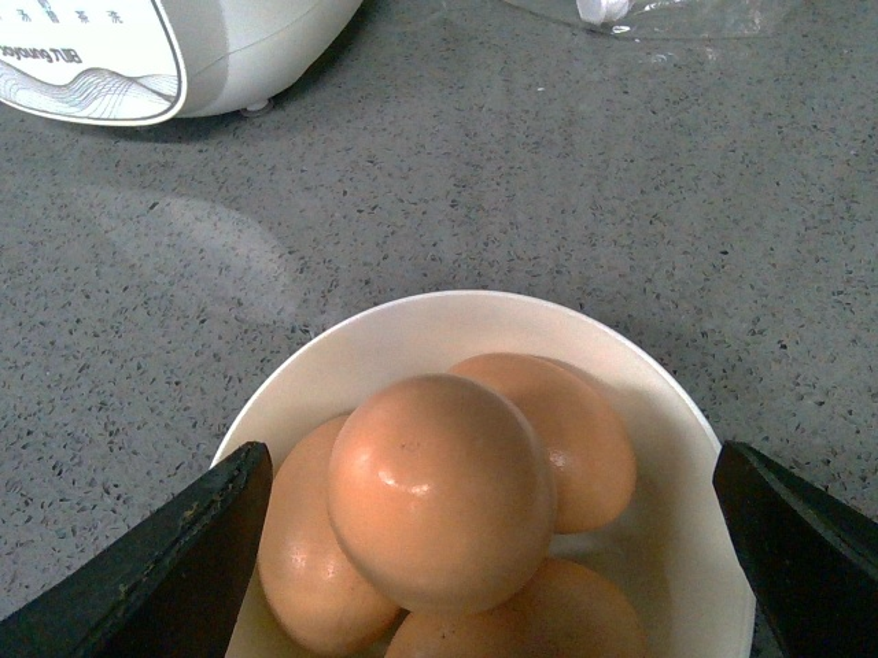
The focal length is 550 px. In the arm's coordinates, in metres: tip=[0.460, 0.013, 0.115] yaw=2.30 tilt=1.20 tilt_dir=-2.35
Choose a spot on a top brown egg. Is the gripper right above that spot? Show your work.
Top brown egg: at (439, 509)
Spot straight below the gripper: (484, 458)
Offset right in the image: about -0.006 m
Offset up in the image: about -0.013 m
Image right, in the arm's axes = (cos(yaw), sin(yaw)) = (cos(2.30), sin(2.30)) = (-0.666, 0.746)
Image up, in the arm's axes = (-sin(yaw), cos(yaw)) = (-0.746, -0.666)
Move = offset right * image right + offset up * image up = -0.006 * (-0.666, 0.746) + (-0.013) * (-0.746, -0.666) = (0.014, 0.004) m
Goal = tip + move = (0.460, 0.013) + (0.014, 0.004) = (0.474, 0.017) m
Length of the move = sqrt(0.014^2 + 0.004^2) = 0.015 m
Lined up (within 0.02 m)? 0.015 < 0.02, so yes
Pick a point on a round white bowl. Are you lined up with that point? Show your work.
Round white bowl: at (372, 354)
Spot straight below the gripper: (484, 458)
Offset right in the image: about -0.029 m
Offset up in the image: about 0.042 m
Image right, in the arm's axes = (cos(yaw), sin(yaw)) = (cos(2.30), sin(2.30)) = (-0.666, 0.746)
Image up, in the arm's axes = (-sin(yaw), cos(yaw)) = (-0.746, -0.666)
Move = offset right * image right + offset up * image up = -0.029 * (-0.666, 0.746) + 0.042 * (-0.746, -0.666) = (-0.012, -0.050) m
Goal = tip + move = (0.460, 0.013) + (-0.012, -0.050) = (0.448, -0.037) m
Length of the move = sqrt((-0.012)^2 + (-0.050)^2) = 0.051 m
Lined up (within 0.02 m)? 0.051 >= 0.02, so no
